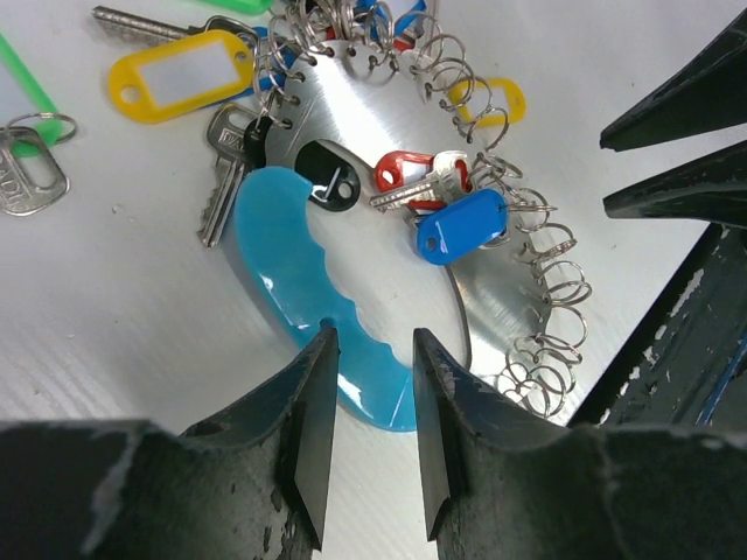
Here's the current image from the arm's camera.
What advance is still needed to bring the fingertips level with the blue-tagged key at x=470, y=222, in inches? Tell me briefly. About 2.4 inches, forward only.
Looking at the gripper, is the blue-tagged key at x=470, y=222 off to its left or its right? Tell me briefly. Right, no doubt.
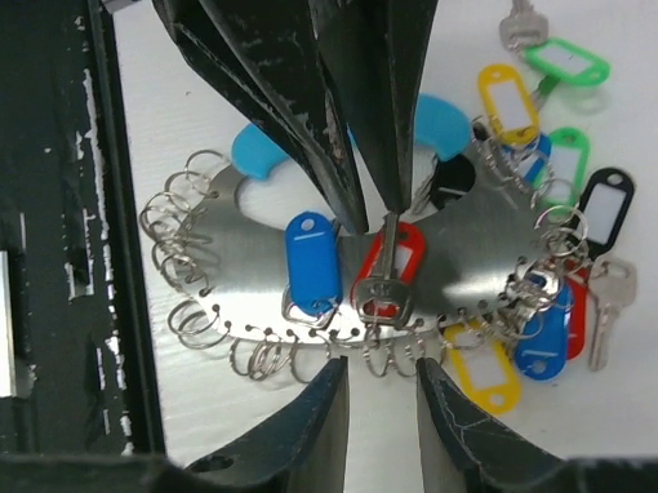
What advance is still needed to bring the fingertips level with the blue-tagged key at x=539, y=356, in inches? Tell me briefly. About 1.6 inches, forward only.
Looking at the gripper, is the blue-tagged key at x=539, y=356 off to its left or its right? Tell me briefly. Right, no doubt.
